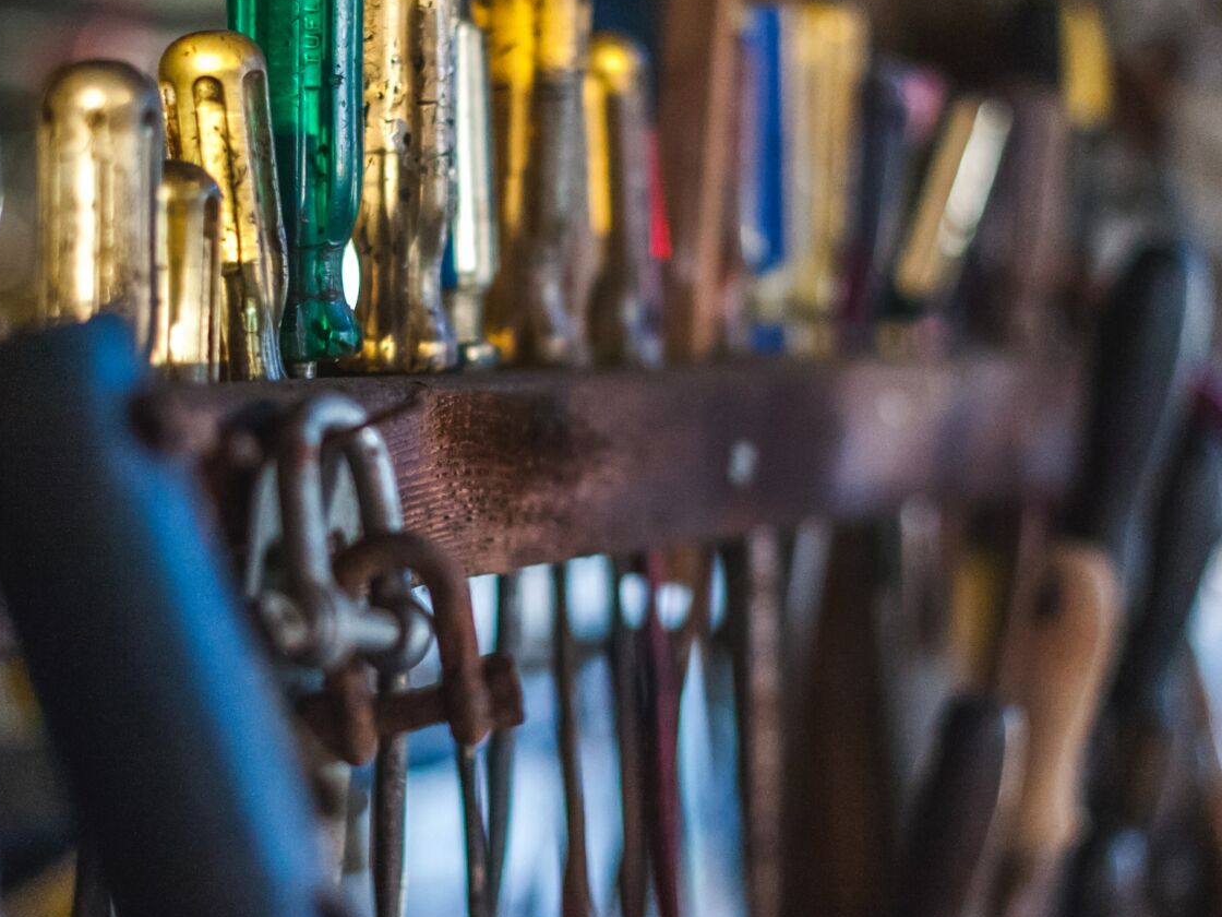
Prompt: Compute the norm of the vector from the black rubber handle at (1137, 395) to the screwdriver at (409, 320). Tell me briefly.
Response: Best guess: 29.6 centimeters.

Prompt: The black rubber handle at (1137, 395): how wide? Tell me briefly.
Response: 2.9 centimeters wide.

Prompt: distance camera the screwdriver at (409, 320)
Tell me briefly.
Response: Roughly 33.8 centimeters.

